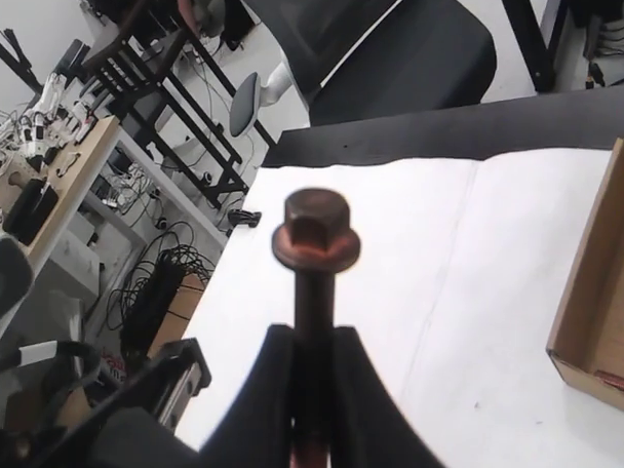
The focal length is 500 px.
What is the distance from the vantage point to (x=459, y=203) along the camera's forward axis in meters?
0.482

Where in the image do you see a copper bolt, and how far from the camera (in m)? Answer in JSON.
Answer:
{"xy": [314, 233], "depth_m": 0.094}

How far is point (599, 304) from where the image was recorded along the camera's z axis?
0.350 m

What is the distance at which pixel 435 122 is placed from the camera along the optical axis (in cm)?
56.7

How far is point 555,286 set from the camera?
1.242 ft

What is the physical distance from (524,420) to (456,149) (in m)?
0.278

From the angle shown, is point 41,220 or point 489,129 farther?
point 41,220

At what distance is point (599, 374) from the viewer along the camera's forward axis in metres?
0.331

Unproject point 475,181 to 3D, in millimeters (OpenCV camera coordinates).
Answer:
(159, -51, 484)

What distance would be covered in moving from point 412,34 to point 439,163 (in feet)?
2.237

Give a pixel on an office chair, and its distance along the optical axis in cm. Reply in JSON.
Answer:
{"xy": [396, 47], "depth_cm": 110.2}

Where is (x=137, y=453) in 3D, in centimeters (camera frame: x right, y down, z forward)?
(-5.0, 6.2, 15.0)

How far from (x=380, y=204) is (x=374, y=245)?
0.175 feet

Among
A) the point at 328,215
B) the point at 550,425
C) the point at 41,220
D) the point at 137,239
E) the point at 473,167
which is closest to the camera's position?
the point at 328,215

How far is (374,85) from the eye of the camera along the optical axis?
1078mm

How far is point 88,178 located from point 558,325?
3.976 ft

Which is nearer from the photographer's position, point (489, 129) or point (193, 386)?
point (193, 386)

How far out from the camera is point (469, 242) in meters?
0.450

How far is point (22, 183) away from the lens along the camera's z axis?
1.283m
